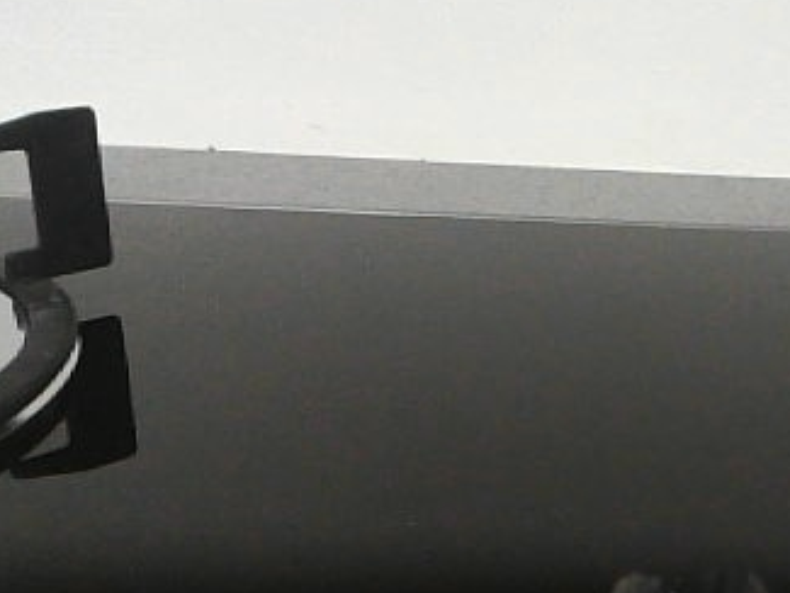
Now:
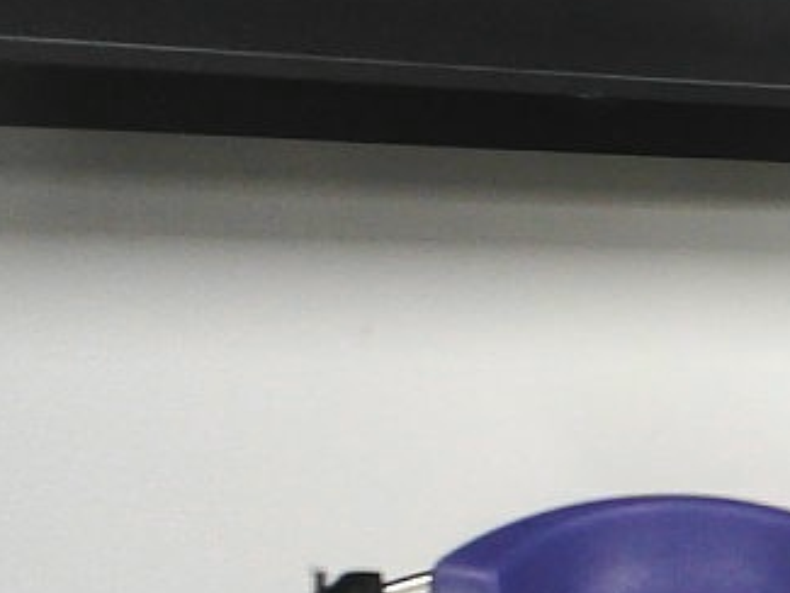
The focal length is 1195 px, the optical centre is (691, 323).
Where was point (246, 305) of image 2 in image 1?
out of view
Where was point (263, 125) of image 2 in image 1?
out of view
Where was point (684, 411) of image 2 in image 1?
out of view
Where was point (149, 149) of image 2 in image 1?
out of view
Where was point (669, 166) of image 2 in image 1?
out of view
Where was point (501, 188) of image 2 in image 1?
out of view
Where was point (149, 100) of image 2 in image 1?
out of view
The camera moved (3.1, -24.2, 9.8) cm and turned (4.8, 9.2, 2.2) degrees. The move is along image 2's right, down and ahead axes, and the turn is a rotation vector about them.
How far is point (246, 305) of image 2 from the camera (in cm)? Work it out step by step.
Same point in image 1: out of view, so can't triangulate
Depth by eye: about 38.2 cm
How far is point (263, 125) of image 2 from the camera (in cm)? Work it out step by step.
Same point in image 1: out of view, so can't triangulate
Depth by eye: about 30.9 cm
